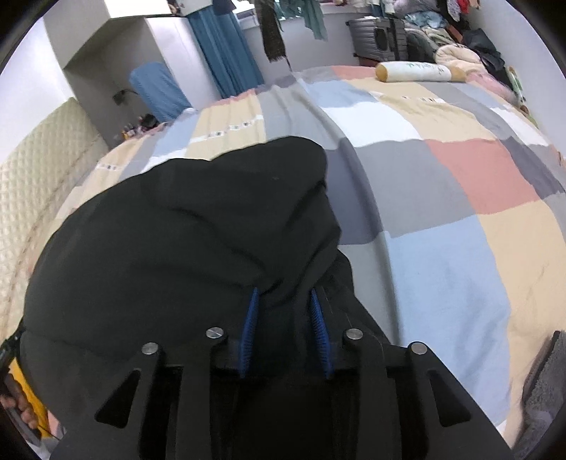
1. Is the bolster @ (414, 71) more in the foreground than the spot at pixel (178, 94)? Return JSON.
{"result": true}
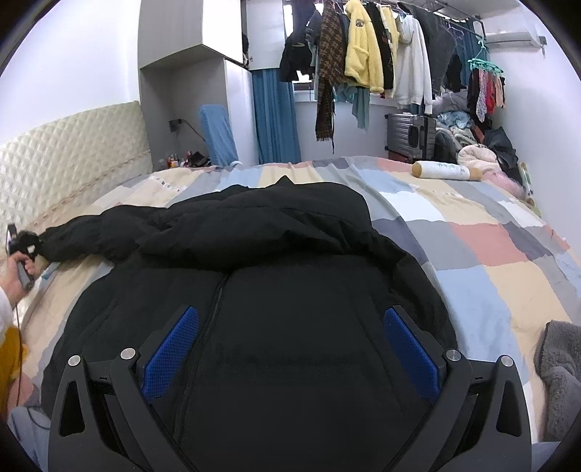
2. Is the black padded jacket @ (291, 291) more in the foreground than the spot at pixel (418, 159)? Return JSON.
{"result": true}
